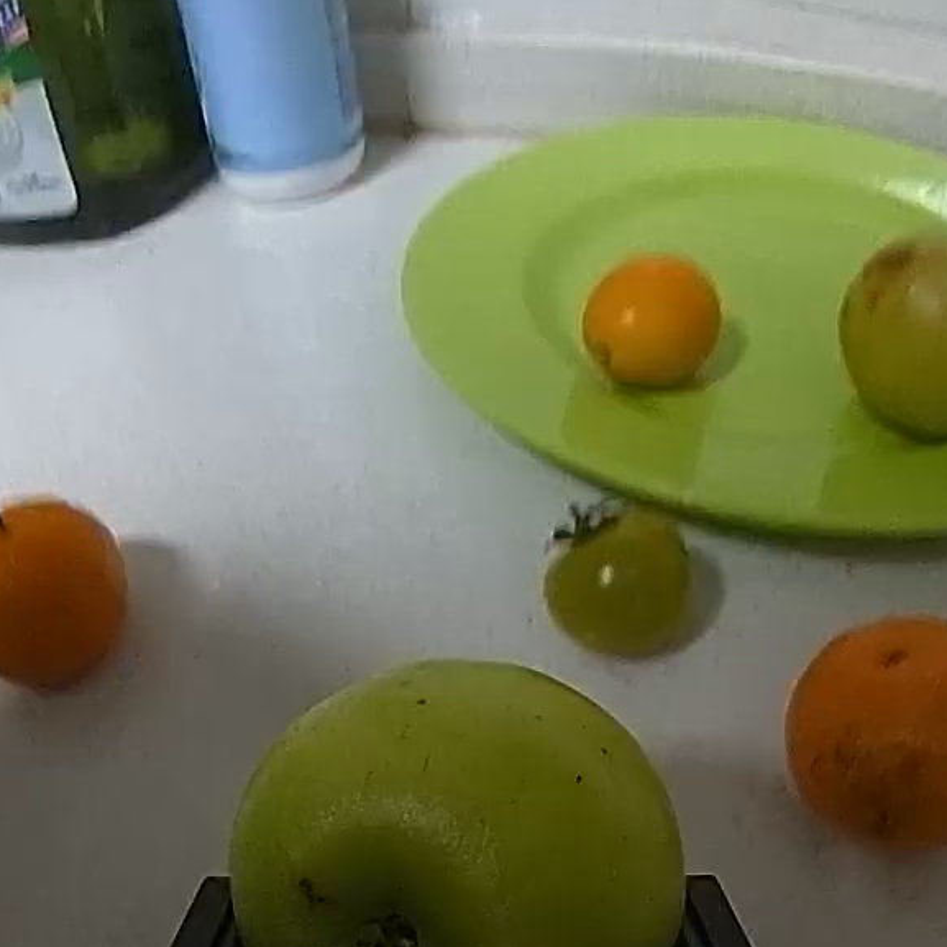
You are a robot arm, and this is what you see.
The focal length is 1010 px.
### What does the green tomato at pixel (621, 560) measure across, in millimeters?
~28 millimeters

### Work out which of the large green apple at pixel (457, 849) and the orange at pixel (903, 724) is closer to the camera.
the large green apple

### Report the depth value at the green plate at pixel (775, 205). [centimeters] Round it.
~31 centimeters

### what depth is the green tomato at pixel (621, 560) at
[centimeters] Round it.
~19 centimeters

